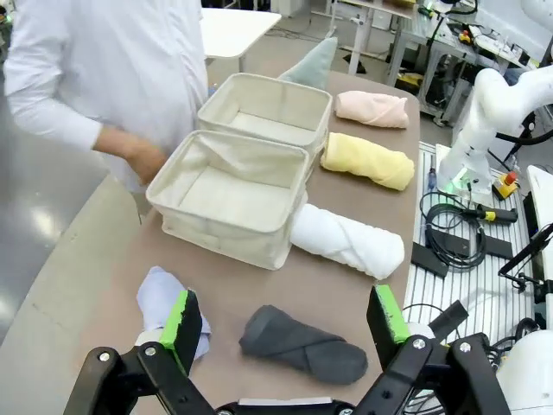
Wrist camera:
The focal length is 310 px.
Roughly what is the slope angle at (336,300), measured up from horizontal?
around 0°
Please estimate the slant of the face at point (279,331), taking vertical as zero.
around 88°
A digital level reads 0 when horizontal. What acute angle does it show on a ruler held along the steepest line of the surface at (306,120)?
around 85°
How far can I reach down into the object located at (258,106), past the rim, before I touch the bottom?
around 12.8 centimetres
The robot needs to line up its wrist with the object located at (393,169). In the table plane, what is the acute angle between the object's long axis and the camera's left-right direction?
around 21°
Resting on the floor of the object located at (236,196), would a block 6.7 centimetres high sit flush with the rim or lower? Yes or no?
yes
